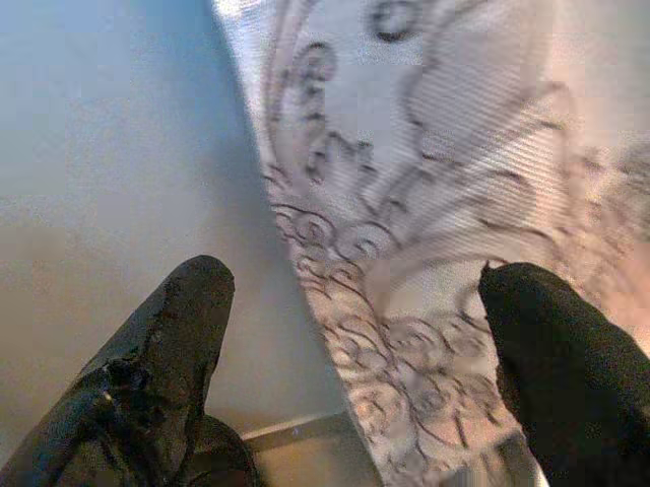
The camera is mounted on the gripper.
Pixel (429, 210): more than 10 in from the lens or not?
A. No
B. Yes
A. No
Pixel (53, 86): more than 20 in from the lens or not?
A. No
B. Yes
A. No
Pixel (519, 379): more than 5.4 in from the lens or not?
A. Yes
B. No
B. No
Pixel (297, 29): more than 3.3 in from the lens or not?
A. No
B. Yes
B. Yes
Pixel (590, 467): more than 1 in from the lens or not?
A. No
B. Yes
B. Yes
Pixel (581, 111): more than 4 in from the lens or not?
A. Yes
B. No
A. Yes
